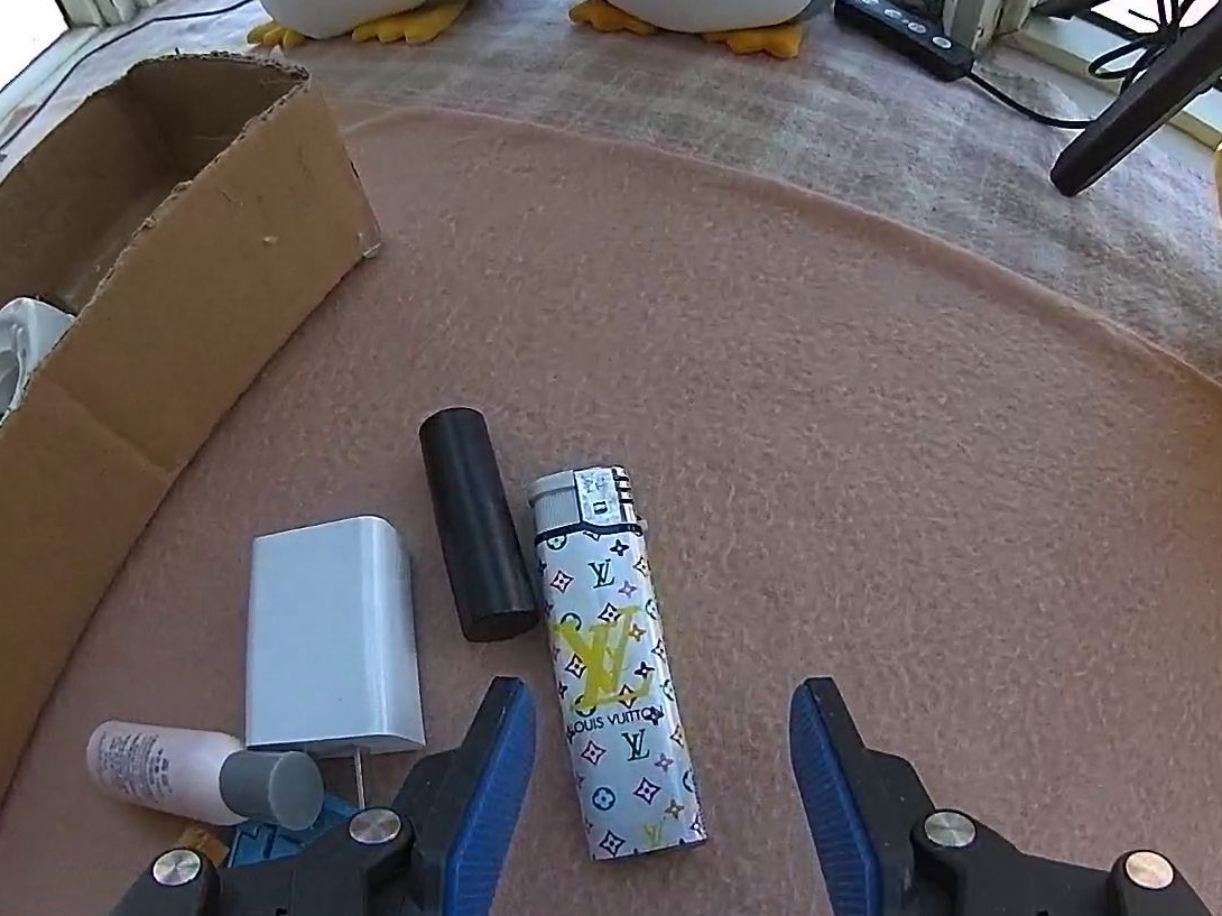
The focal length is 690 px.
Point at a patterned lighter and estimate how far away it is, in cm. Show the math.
Location: (622, 727)
Endpoints: (555, 673), (665, 650)
Span in the image = sqrt((665 - 555)^2 + (673 - 650)^2) = 112 px
Actual span: about 2.2 cm
Depth = focal length * actual span / span in the image = 690 * 2.2 / 112 = 13.6 cm
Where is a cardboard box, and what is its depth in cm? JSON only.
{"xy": [193, 211], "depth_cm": 12.4}
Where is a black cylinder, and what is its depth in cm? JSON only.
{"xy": [491, 585], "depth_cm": 13.6}
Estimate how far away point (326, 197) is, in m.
0.162
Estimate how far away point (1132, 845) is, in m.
0.118
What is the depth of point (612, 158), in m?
0.206
